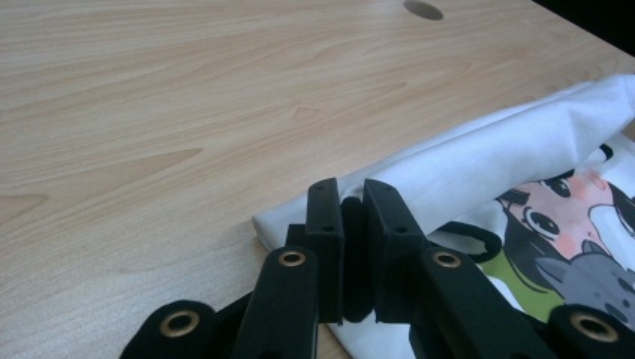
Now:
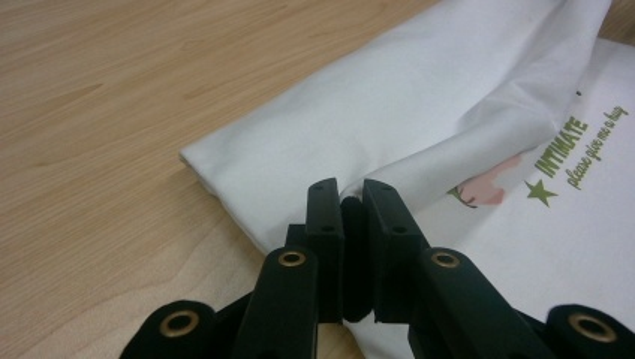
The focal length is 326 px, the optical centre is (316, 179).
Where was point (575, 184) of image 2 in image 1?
out of view
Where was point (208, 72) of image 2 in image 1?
[328, 161]
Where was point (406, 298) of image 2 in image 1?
on the gripper
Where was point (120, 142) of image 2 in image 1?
[225, 253]
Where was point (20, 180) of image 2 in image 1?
[94, 292]
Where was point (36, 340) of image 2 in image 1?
out of view
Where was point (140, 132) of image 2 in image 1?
[250, 241]
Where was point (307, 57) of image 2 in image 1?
hidden
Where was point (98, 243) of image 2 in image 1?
out of view
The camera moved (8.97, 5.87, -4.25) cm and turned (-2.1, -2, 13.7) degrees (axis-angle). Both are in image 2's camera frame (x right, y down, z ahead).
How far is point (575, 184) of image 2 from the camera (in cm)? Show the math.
Match in image 1: out of view, so can't triangulate
Depth ~ 17.9 cm
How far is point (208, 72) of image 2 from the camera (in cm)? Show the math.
Match in image 1: (328, 161)
Lens distortion: small
Corrected for the turn = (328, 161) rotated by (2.1, 2, -13.7) degrees = (333, 145)
Shift in x = 333 - 208 = 125 px
Pixels from centre = 333 - 316 = 17 px
Depth = (focal length * move right - pixels from centre * move ahead) / shift = (326 * 8.97 - 17 * (-4.25)) / 125 = (2924.22 - (-72.25)) / 125 = 2996.47 / 125 = 24.0 cm
